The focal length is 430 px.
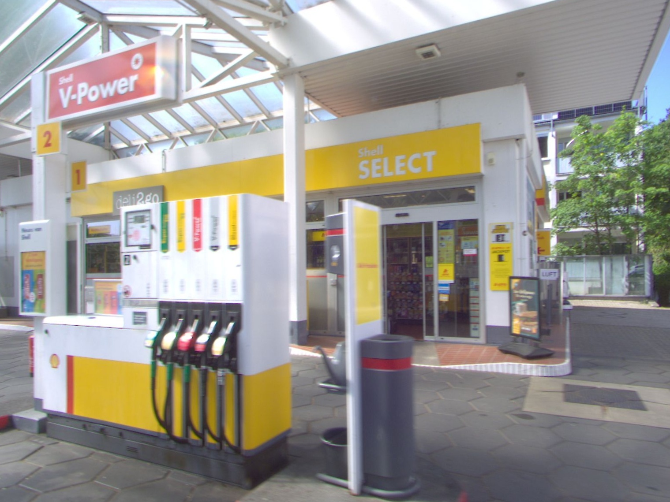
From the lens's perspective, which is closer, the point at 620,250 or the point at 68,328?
the point at 68,328

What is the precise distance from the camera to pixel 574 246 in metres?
23.6

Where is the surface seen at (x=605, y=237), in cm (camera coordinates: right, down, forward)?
(1356, -67, 2102)

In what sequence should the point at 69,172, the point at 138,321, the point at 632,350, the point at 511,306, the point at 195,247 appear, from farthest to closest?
1. the point at 632,350
2. the point at 511,306
3. the point at 69,172
4. the point at 138,321
5. the point at 195,247

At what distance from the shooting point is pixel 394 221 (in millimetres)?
8180

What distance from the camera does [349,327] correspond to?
28.0ft

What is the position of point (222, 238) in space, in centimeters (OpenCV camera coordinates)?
(-78, -8, 308)

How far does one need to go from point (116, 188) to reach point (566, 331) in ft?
37.3

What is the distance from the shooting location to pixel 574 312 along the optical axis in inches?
554

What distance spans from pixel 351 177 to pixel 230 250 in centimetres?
550

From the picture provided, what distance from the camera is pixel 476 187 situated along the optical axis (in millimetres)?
7376

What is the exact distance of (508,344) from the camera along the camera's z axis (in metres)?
7.03

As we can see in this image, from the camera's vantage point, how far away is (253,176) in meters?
9.46

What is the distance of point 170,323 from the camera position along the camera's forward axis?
10.7 ft

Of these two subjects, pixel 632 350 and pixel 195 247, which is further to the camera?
pixel 632 350

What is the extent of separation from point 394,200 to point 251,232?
737cm

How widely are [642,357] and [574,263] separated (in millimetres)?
14658

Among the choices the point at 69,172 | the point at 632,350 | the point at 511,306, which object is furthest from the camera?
the point at 632,350

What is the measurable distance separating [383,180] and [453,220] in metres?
1.46

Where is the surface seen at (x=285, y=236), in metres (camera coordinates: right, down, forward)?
(-0.37, -0.10, 3.29)

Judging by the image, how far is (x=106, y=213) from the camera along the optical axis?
12118 millimetres

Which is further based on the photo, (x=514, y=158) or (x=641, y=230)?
(x=641, y=230)

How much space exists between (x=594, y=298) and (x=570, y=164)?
20.9 ft
